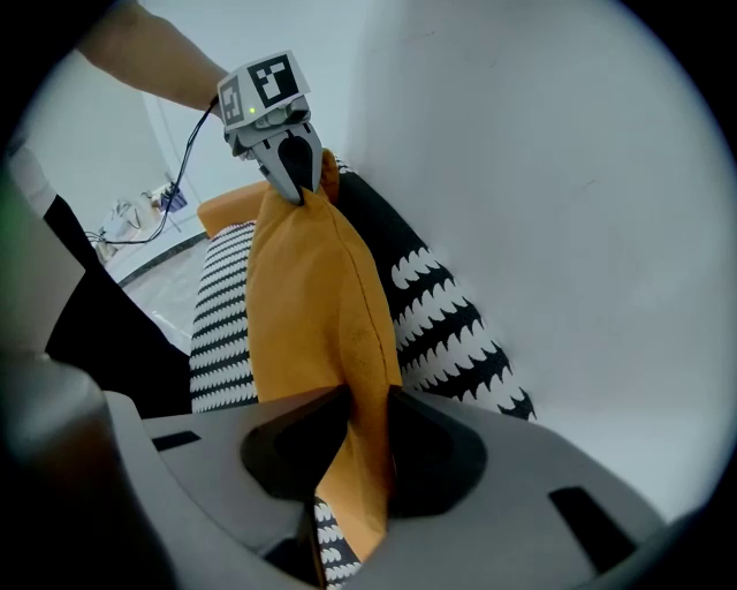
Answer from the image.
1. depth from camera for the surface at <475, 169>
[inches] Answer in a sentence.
The photo places the surface at <475, 169> at a depth of 6.3 in.
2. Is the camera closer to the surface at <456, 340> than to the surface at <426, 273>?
yes
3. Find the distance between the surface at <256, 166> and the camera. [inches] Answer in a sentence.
The z-distance from the camera to the surface at <256, 166> is 41.0 in.
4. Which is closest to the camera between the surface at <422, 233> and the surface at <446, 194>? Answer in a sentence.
Of the surface at <446, 194> and the surface at <422, 233>, the one nearer the lens is the surface at <446, 194>.
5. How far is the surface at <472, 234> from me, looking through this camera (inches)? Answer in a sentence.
From the viewpoint of this photo, the surface at <472, 234> is 7.9 in away.
